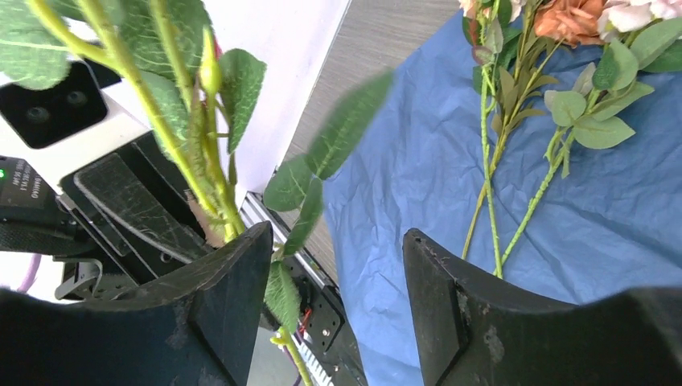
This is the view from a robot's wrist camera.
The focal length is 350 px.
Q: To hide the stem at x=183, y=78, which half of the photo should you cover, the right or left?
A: Left
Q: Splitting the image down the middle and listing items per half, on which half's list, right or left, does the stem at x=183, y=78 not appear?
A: Right
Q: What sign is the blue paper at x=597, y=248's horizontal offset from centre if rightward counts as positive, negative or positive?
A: Positive
